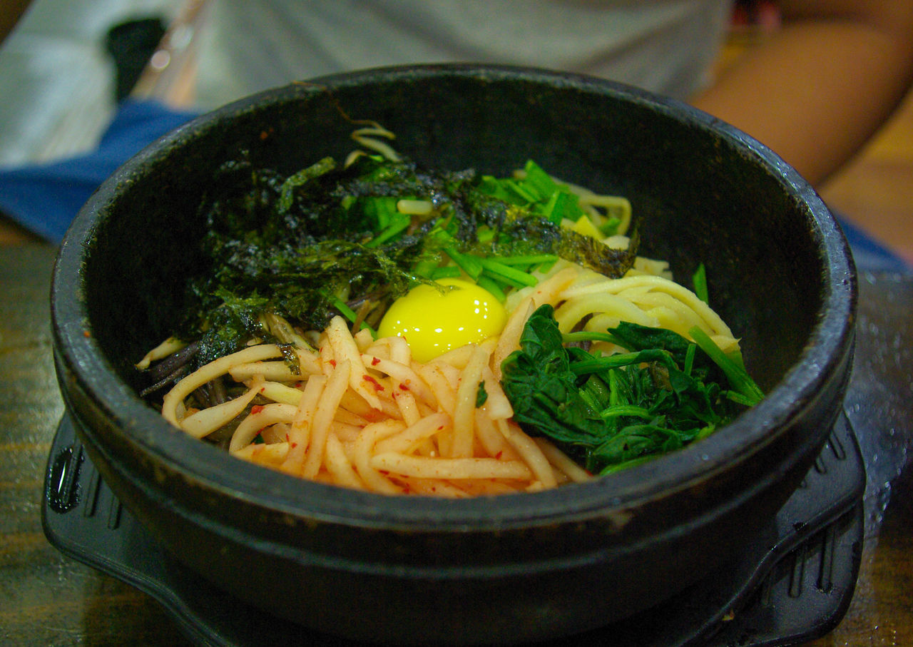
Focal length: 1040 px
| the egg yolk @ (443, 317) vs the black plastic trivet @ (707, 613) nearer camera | The black plastic trivet |
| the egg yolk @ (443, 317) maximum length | 3 centimetres |
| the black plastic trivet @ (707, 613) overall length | 18 centimetres |
